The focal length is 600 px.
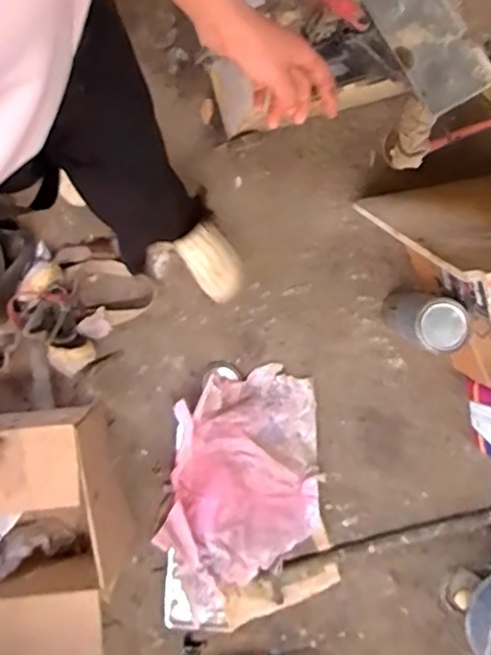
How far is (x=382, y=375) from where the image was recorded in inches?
58.40

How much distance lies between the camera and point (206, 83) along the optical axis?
1.356m

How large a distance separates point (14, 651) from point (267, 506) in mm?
566

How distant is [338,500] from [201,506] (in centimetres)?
30.1

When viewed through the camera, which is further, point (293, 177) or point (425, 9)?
point (293, 177)

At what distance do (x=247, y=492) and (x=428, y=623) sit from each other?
45.8 cm

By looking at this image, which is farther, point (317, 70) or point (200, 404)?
point (200, 404)

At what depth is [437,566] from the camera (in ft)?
4.947

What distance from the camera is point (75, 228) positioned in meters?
1.405

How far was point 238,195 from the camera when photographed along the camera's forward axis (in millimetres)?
1424

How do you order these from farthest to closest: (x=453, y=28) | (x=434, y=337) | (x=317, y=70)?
1. (x=434, y=337)
2. (x=453, y=28)
3. (x=317, y=70)

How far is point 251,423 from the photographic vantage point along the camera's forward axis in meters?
1.442

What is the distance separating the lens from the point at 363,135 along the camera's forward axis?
1390 millimetres

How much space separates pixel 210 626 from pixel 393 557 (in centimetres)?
41.8

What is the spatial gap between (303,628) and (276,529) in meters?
0.206

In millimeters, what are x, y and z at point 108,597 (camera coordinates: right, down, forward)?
(-308, 550, 1493)

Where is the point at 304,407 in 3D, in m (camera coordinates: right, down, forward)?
(0.127, 0.156, 1.473)

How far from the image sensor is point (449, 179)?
1.378 m

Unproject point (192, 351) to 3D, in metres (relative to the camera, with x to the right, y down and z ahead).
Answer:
(-0.125, 0.037, 1.442)

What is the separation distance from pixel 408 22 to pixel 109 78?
0.444 meters

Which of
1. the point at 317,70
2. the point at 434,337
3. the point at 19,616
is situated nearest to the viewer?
the point at 317,70

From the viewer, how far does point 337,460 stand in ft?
4.868

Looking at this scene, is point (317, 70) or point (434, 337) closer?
point (317, 70)
